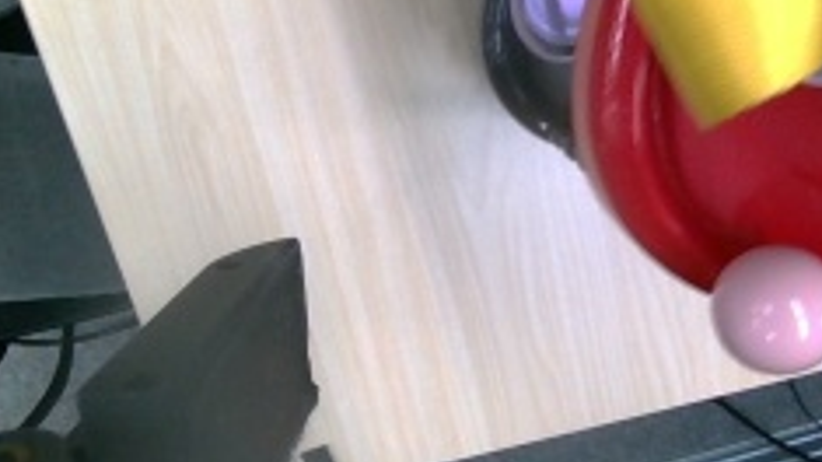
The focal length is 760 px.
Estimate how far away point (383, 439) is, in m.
0.566
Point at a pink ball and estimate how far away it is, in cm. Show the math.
Position in the image: (781, 292)
Endpoints: (770, 372), (784, 250)
Size in pixels = sqrt((784 - 770)^2 + (372 - 250)^2) = 123 px
Real size: about 2.9 cm
Distance from the camera = focal length * real size / size in pixels = 760 * 2.9 / 123 = 17.9 cm
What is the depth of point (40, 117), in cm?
55.8
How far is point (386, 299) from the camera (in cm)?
53.0
